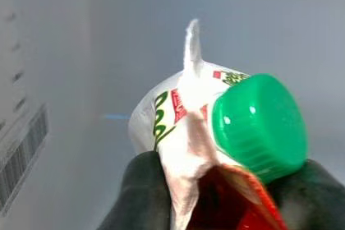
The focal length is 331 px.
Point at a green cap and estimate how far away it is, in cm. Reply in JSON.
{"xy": [260, 124], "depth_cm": 7.1}
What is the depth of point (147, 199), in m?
0.068
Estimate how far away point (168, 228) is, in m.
0.073
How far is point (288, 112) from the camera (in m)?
0.081
